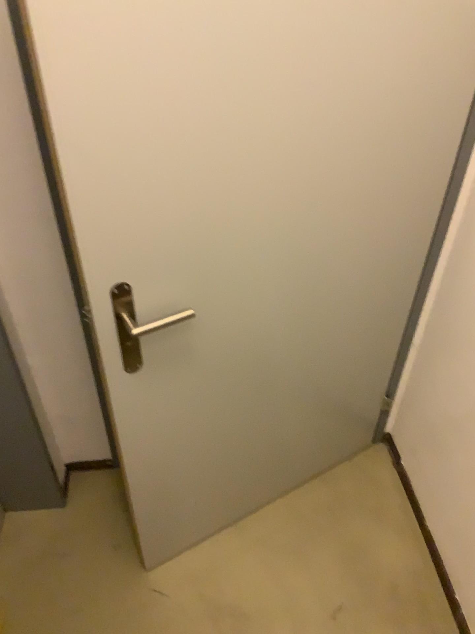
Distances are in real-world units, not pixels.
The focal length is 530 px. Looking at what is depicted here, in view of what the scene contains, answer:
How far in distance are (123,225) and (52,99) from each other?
0.24 metres

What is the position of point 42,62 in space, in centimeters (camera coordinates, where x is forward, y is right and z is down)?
(70, -26, -33)

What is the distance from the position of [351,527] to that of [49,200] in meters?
1.37

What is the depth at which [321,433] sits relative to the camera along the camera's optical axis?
1750mm

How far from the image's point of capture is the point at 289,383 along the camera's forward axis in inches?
57.3

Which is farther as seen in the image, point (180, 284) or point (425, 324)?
point (425, 324)

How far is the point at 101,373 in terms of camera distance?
1082 mm

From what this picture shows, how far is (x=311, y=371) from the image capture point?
4.87 feet

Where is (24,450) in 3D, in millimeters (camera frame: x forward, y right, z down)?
(1611, -645, 428)

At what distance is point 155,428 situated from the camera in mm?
1269

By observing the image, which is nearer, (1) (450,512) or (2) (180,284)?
(2) (180,284)

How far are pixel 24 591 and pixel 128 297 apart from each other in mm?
1122

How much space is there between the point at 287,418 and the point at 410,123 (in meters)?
0.87

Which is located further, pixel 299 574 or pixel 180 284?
pixel 299 574

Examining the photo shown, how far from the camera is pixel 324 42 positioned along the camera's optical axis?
0.90 metres

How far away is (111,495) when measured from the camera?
71.7 inches

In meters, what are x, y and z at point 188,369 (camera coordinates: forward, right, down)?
(1.20, -0.11, 0.13)

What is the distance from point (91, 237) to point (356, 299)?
2.55ft

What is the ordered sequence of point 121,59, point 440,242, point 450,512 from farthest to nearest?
point 450,512, point 440,242, point 121,59

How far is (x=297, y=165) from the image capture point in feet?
3.38

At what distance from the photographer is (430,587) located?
160cm

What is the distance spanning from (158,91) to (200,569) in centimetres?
141

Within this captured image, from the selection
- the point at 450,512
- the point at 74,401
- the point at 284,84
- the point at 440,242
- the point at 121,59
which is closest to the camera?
the point at 121,59
